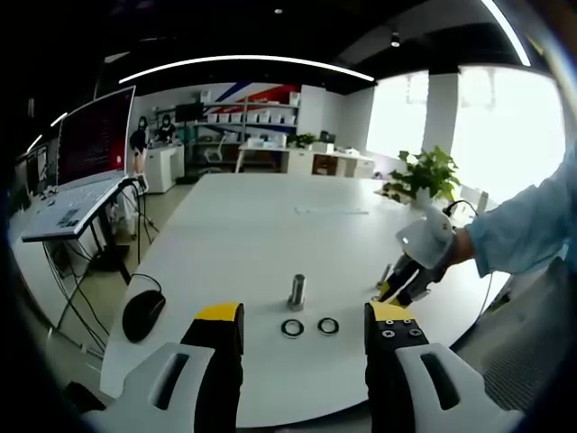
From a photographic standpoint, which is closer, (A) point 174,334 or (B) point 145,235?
(A) point 174,334

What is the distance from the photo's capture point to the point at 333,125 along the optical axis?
17.428 feet

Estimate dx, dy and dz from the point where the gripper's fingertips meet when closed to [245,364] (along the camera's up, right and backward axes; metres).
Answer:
(-0.146, -0.073, -0.070)

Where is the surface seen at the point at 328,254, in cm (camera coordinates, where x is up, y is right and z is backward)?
(-8.6, 6.7, -45.8)

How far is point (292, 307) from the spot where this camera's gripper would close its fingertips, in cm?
19.8

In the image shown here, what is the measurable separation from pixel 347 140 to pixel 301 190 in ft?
16.002

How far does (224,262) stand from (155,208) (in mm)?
2779

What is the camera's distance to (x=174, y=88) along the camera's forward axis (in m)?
3.790

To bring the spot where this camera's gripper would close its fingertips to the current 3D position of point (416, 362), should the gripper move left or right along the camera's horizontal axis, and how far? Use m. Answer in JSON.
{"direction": "right", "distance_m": 0.046}

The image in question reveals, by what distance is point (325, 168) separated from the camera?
3786mm

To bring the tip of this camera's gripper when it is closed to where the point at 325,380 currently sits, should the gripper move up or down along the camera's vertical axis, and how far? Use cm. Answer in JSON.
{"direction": "down", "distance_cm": 16.3}

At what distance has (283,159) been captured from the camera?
332.4 cm

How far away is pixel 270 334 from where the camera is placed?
24.9cm

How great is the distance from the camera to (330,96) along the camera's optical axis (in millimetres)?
4928

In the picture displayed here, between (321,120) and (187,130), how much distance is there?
3822 millimetres

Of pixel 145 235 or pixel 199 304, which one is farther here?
pixel 145 235

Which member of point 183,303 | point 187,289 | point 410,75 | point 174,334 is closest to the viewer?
point 174,334

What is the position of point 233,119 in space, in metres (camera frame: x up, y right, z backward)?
(2.791, -1.904, -4.551)

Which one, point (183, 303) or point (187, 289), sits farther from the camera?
point (187, 289)

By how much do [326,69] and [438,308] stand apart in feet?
18.113

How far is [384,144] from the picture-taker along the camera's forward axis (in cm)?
357.3

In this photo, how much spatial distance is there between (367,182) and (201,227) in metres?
1.108

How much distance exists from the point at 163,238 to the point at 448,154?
10.280 feet

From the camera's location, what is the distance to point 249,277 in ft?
1.167

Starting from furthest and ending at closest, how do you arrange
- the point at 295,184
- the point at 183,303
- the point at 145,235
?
1. the point at 145,235
2. the point at 295,184
3. the point at 183,303

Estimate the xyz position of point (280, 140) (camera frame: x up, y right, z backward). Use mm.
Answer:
(1426, -368, -3209)

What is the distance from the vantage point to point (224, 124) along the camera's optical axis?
459.6 centimetres
